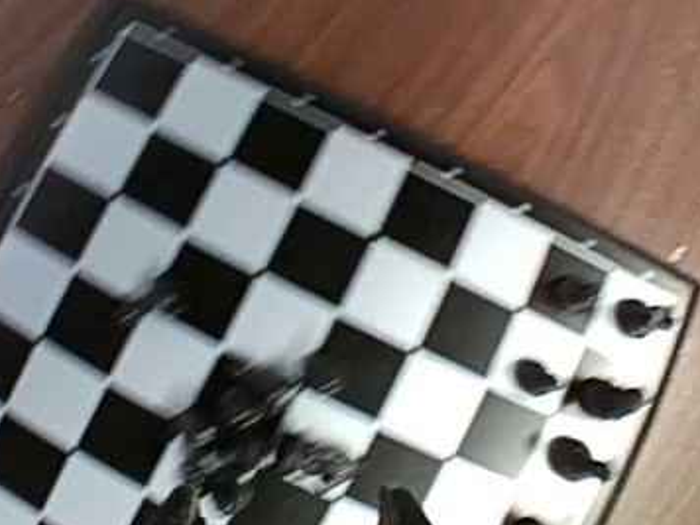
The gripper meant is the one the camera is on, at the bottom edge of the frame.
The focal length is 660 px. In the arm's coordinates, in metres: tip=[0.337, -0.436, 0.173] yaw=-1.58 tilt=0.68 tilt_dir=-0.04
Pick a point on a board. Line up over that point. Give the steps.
Board: at (321, 233)
Going straight down, the gripper lands at: (285, 418)
Offset right in the picture ≈ 0.013 m
Offset up in the picture ≈ 0.069 m
Picture right, in the arm's axes = (cos(yaw), sin(yaw)) = (cos(-1.58), sin(-1.58)) = (-0.009, -1.000)
Picture up, in the arm's axes = (-sin(yaw), cos(yaw)) = (1.000, -0.009)
Move = offset right × picture right + offset up × picture up = 0.013 × (-0.009, -1.000) + 0.069 × (1.000, -0.009) = (0.069, -0.014) m
Goal = tip + move = (0.337, -0.436) + (0.069, -0.014) = (0.406, -0.450) m
Distance to move = √(0.069² + (-0.014)²) = 0.070 m
Lined up before the move (within 0.02 m)? 0.070 ≥ 0.02, so no
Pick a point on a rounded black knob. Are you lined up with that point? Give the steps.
Rounded black knob: at (531, 376)
Going straight down, the gripper lands at: (285, 418)
Offset right in the picture ≈ 0.095 m
Offset up in the picture ≈ 0.012 m
Picture right, in the arm's axes = (cos(yaw), sin(yaw)) = (cos(-1.58), sin(-1.58)) = (-0.009, -1.000)
Picture up, in the arm's axes = (-sin(yaw), cos(yaw)) = (1.000, -0.009)
Move = offset right × picture right + offset up × picture up = 0.095 × (-0.009, -1.000) + 0.012 × (1.000, -0.009) = (0.011, -0.095) m
Goal = tip + move = (0.337, -0.436) + (0.011, -0.095) = (0.348, -0.531) m
Distance to move = √(0.011² + (-0.095)²) = 0.096 m
Lined up (within 0.02 m)? 0.096 ≥ 0.02, so no
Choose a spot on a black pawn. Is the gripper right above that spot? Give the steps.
Black pawn: at (636, 317)
Going straight down, the gripper lands at: (285, 418)
Offset right in the picture ≈ 0.141 m
Offset up in the picture ≈ 0.032 m
Picture right, in the arm's axes = (cos(yaw), sin(yaw)) = (cos(-1.58), sin(-1.58)) = (-0.009, -1.000)
Picture up, in the arm's axes = (-sin(yaw), cos(yaw)) = (1.000, -0.009)
Move = offset right × picture right + offset up × picture up = 0.141 × (-0.009, -1.000) + 0.032 × (1.000, -0.009) = (0.031, -0.141) m
Goal = tip + move = (0.337, -0.436) + (0.031, -0.141) = (0.368, -0.577) m
Distance to move = √(0.031² + (-0.141)²) = 0.144 m
Lined up (within 0.02 m)? 0.144 ≥ 0.02, so no
